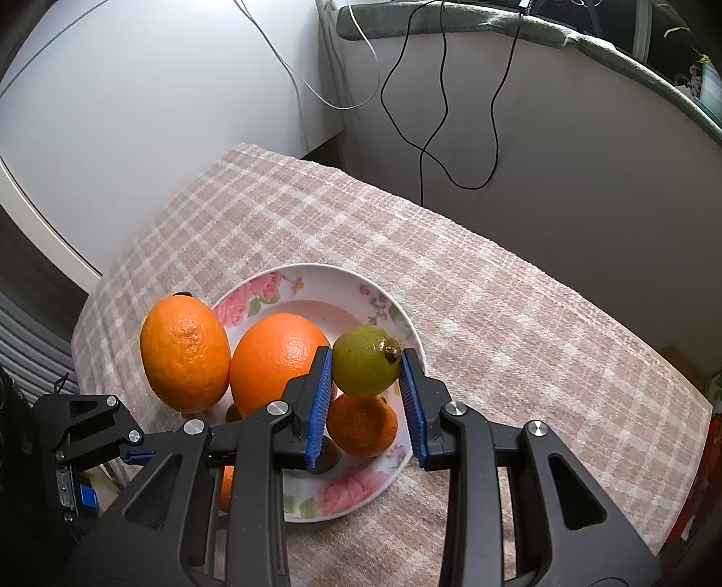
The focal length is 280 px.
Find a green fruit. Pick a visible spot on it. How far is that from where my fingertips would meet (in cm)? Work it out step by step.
Where the fingertips would meet: at (365, 362), depth ≈ 12.9 cm
Green fruit: at (367, 357), depth ≈ 10.9 cm
Ahead = object depth − fingertip depth = 10.9 − 12.9 = -2.0 cm
Right of the fingertips ≈ 0.1 cm
Down from the fingertips ≈ -0.7 cm
Distance = √(ahead² + right² + down²) = √((-2.0)² + 0.1² + (-0.7)²) = 2.1 cm
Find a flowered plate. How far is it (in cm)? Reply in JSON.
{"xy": [339, 300], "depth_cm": 19.8}
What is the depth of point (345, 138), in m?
0.635
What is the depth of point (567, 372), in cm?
16.3
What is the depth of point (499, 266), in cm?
22.0
